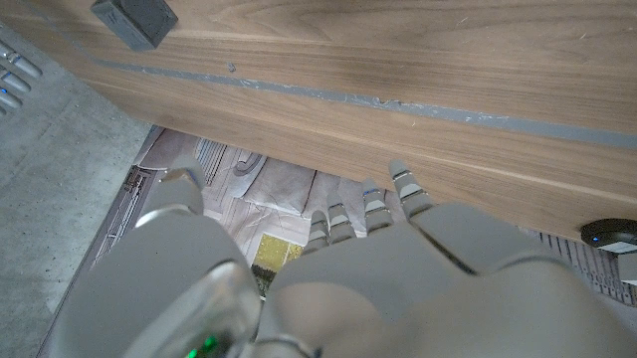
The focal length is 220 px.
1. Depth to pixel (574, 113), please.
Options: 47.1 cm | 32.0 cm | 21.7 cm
21.7 cm
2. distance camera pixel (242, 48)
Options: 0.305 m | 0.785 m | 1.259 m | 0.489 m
0.305 m
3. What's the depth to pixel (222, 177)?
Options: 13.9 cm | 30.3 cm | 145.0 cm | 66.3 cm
66.3 cm
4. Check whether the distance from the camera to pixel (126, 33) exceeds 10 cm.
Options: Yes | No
Yes
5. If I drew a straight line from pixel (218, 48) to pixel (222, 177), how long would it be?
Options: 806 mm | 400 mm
400 mm
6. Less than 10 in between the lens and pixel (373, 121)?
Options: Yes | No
No
